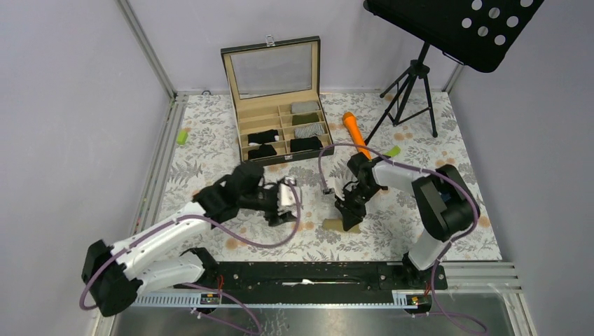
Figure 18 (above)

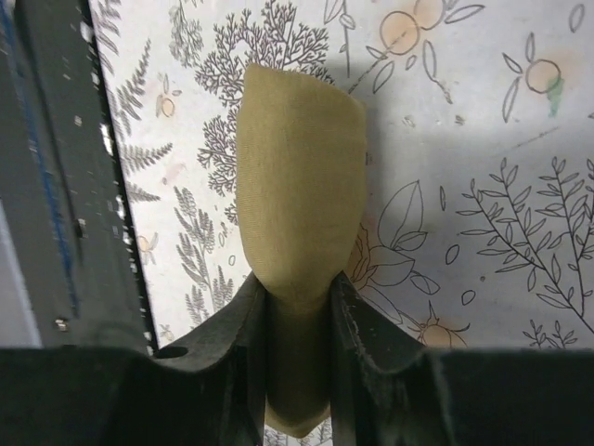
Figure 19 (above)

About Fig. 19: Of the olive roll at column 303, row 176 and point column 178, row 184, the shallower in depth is the olive roll at column 303, row 176.
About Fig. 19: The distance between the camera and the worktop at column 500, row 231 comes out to 4.8 inches.
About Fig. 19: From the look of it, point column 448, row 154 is 4.8 inches from the camera.
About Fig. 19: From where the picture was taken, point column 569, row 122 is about 4.2 inches away.
